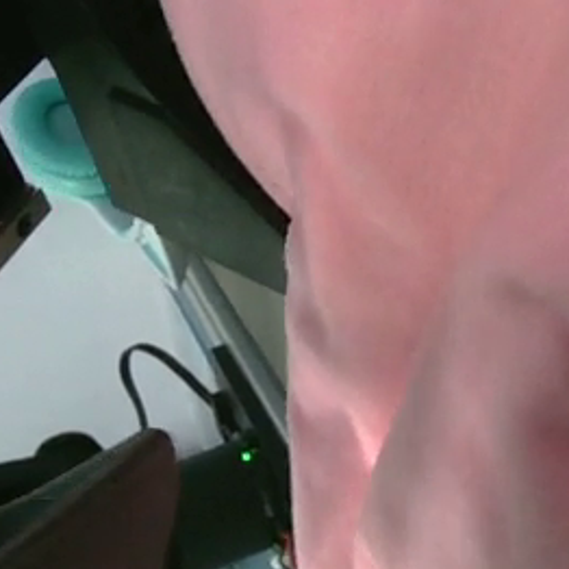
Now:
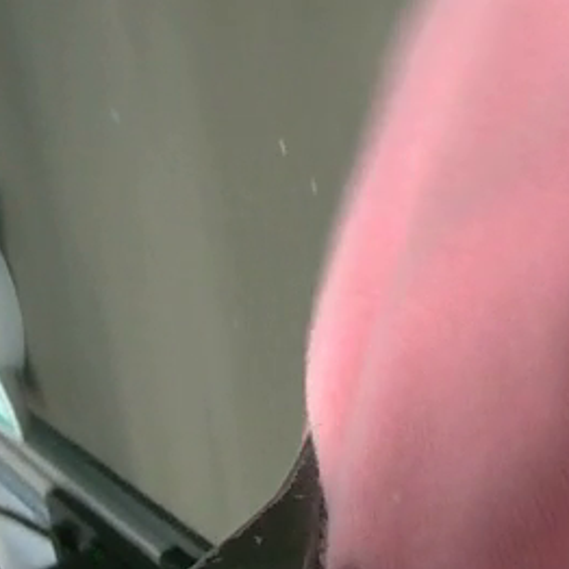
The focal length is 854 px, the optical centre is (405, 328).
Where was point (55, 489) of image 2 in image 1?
[220, 348]
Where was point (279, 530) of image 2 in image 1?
on the gripper
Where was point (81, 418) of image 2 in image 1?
[235, 283]
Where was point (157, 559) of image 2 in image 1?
hidden
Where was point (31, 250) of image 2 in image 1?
hidden
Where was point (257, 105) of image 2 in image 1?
out of view
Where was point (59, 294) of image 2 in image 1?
hidden
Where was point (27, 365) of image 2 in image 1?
hidden
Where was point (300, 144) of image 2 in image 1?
out of view
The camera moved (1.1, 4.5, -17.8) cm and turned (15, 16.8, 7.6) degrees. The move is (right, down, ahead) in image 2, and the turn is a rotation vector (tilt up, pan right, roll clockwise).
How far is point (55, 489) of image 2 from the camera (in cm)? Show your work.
Same point in image 1: (220, 348)
Lens distortion: small
Without the rotation = (220, 348) rotated by (-15, -16.8, -7.6) degrees = (-65, 644)
Parallax in y = 644 - 489 = 155 px
Pixels from centre = 644 - 328 = 316 px
Depth = (focal length × move down - pixels from centre × move ahead) / parallax = (854 × 4.5 - 316 × (-17.8)) / 155 = (3843 - (-5624.8)) / 155 = 9467.8 / 155 = 61.1 cm
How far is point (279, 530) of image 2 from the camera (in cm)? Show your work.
Same point in image 1: it moves with the camera, so can't triangulate
Depth by eye ≈ 9.6 cm
